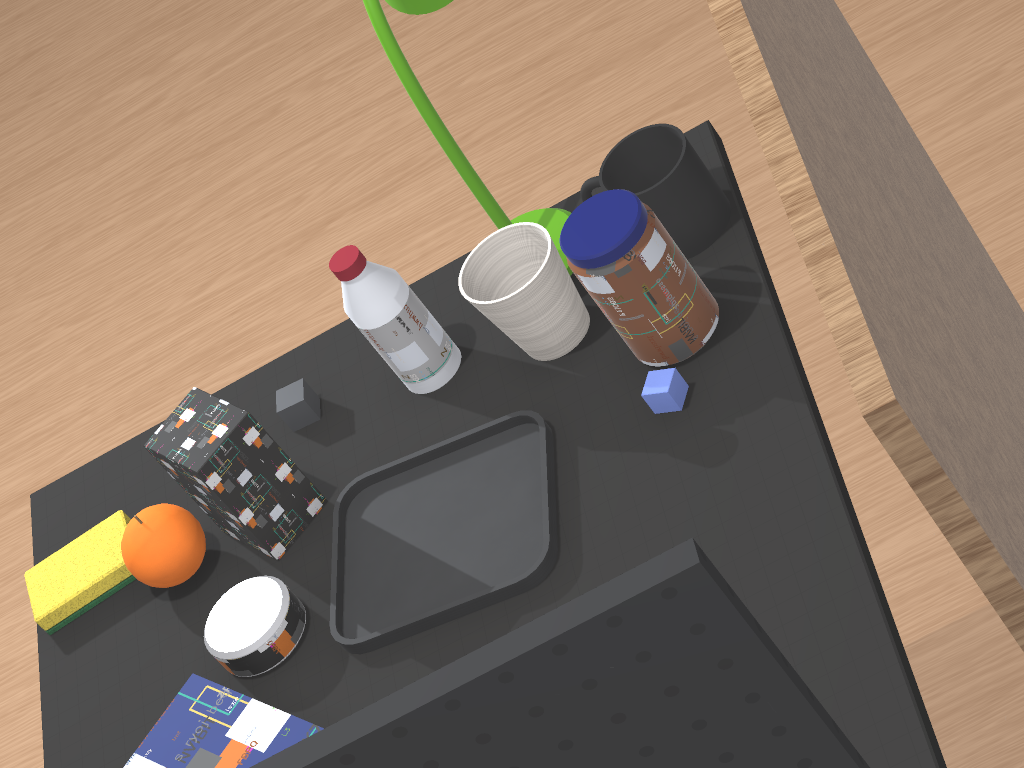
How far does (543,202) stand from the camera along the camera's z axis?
4352mm

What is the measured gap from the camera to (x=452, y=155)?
2619mm

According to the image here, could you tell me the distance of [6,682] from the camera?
4.272m

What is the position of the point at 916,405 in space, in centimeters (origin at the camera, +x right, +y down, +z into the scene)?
(22.4, 1.2, 167.8)

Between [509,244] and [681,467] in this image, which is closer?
[681,467]

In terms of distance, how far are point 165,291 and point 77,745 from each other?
2.145 m

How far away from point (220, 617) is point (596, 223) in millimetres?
465

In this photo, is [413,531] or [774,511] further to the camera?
[413,531]

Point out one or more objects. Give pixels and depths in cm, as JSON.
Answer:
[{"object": "sponge", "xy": [79, 575], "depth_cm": 271.4}]

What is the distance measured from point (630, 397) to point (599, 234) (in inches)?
6.12

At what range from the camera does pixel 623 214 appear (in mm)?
2453

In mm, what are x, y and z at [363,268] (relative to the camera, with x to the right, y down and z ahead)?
(-127, -99, 2590)

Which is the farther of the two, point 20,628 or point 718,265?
point 20,628

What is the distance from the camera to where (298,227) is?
15.166 ft

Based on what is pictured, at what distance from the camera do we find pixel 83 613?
2715mm

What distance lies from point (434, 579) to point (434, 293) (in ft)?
1.152

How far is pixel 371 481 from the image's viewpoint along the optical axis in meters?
2.619

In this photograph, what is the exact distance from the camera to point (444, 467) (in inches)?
101.89
